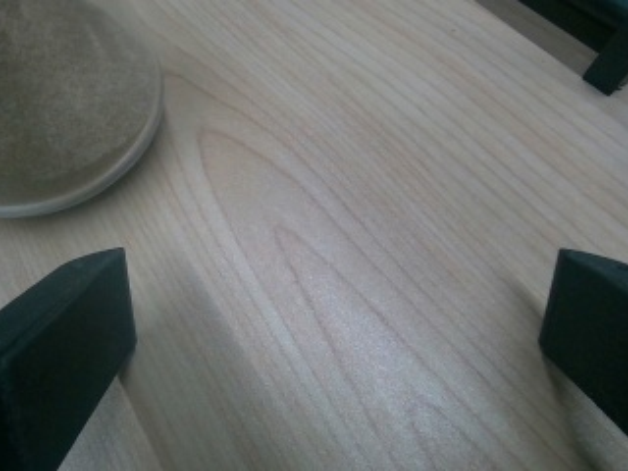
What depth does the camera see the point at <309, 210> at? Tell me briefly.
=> Approximately 14.7 centimetres.
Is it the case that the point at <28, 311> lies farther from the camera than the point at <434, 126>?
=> No.
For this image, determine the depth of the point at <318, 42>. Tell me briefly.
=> Close to 18.6 centimetres.
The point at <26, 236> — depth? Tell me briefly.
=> 13.7 centimetres.
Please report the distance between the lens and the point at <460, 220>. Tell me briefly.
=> It's roughly 14.8 centimetres from the lens.
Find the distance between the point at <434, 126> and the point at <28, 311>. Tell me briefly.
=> Best guess: 14.7 centimetres.
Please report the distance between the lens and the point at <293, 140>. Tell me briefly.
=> The point at <293, 140> sits about 16.1 centimetres away.
